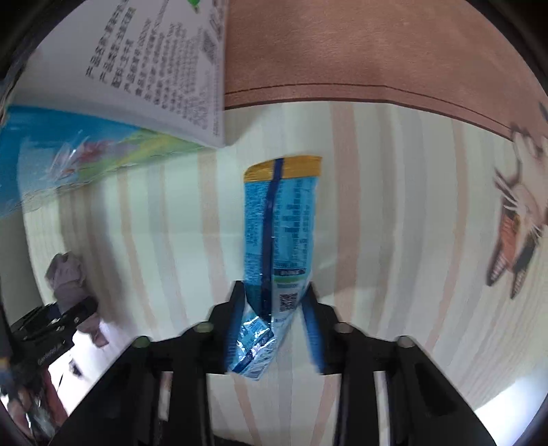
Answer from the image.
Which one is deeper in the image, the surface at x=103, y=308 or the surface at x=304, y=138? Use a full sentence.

In this photo, of the surface at x=304, y=138 and the surface at x=103, y=308, the more distant one is the surface at x=103, y=308.

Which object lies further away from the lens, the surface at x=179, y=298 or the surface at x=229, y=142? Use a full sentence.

Of the pair the surface at x=179, y=298 and the surface at x=229, y=142, the one farther out is the surface at x=179, y=298.

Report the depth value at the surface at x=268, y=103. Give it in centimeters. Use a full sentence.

From the viewpoint of this photo, the surface at x=268, y=103 is 9.5 cm away.

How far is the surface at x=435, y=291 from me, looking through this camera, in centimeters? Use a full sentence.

From the viewpoint of this photo, the surface at x=435, y=291 is 10.3 cm away.

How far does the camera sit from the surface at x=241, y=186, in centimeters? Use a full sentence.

In this image, the depth of the surface at x=241, y=186 is roughly 10.8 cm.

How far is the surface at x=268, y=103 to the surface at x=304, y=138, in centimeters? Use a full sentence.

The estimated distance from the surface at x=304, y=138 to the surface at x=268, y=103 is 2.7 cm.

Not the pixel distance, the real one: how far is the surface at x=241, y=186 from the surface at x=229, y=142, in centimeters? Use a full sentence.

The estimated distance from the surface at x=229, y=142 to the surface at x=241, y=186 is 2.5 cm.

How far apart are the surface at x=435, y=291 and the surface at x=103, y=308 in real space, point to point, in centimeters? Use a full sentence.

The real-world distance between the surface at x=435, y=291 and the surface at x=103, y=308 is approximately 28.9 cm.

